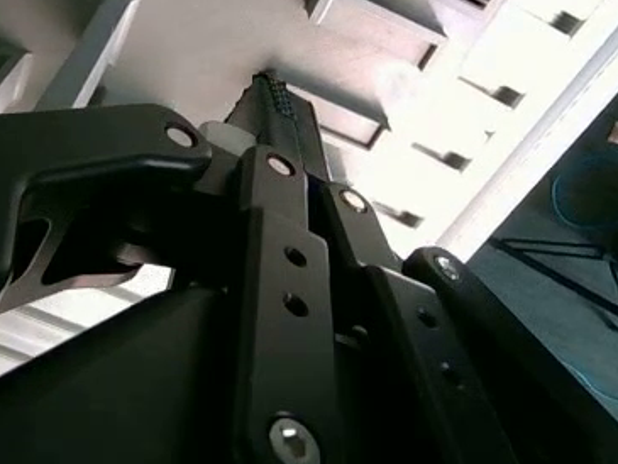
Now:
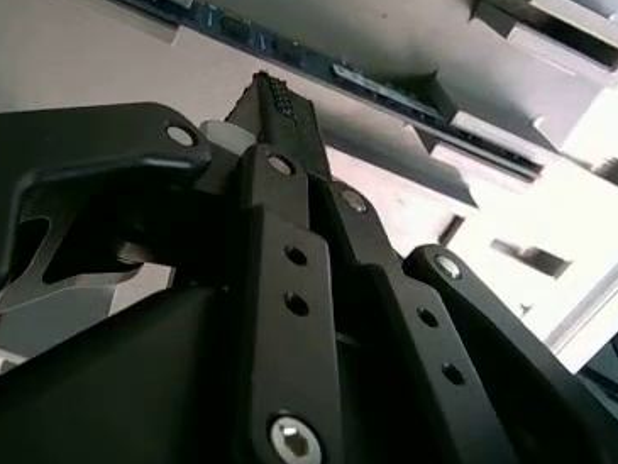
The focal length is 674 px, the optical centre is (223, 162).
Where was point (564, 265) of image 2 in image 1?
[519, 96]
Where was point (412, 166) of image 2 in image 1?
[394, 2]
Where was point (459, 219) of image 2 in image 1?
[432, 47]
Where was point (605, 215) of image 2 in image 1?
[550, 54]
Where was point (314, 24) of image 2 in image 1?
out of view
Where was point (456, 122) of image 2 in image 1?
out of view
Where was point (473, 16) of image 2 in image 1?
out of view
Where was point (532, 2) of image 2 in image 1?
out of view
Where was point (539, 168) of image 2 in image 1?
out of view
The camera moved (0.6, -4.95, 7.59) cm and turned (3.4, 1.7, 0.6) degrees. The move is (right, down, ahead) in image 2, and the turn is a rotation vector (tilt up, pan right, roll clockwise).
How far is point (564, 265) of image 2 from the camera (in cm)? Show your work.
Match in image 1: (519, 96)
Lens distortion: small
Corrected for the turn = (519, 96) rotated by (-3.4, -1.7, -0.6) degrees = (494, 134)
Disparity in y = 134 - 265 = -131 px
Pixels from centre = 134 - 162 = -28 px
Depth = (focal length * move down - pixels from centre * move ahead) / disparity = (674 * (-4.95) - (-28) * 7.59) / (-131) = (-3336.3 - (-212.52)) / (-131) = -3123.78 / (-131) = 23.8 cm
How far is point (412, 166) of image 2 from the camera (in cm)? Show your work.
Match in image 1: (394, 2)
Lens distortion: small
Corrected for the turn = (394, 2) rotated by (-3.4, -1.7, -0.6) degrees = (369, 43)
Disparity in y = 43 - 166 = -123 px
Pixels from centre = 43 - 162 = -119 px
Depth = (focal length * move down - pixels from centre * move ahead) / disparity = (674 * (-4.95) - (-119) * 7.59) / (-123) = (-3336.3 - (-903.21)) / (-123) = -2433.09 / (-123) = 19.8 cm
